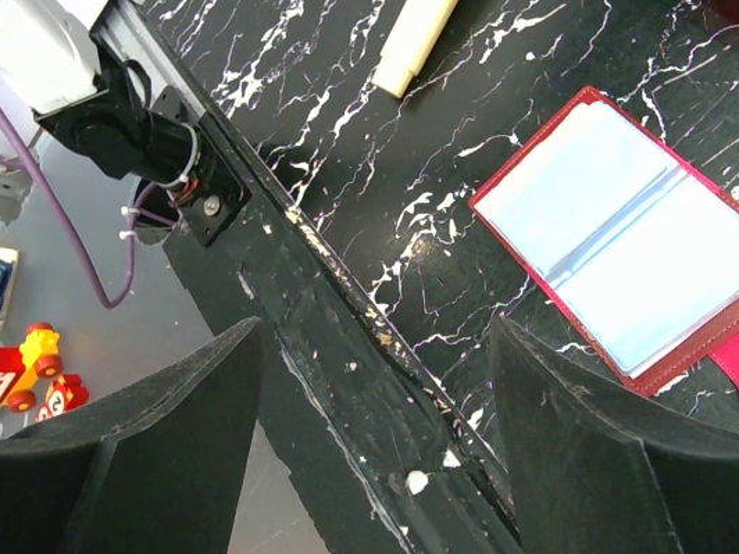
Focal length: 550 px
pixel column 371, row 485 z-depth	14.6 inches.
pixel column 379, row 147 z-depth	16.2 inches.
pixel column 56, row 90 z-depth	15.4 inches.
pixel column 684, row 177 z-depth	11.1 inches.
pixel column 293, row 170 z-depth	18.1 inches.
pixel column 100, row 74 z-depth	15.8 inches.
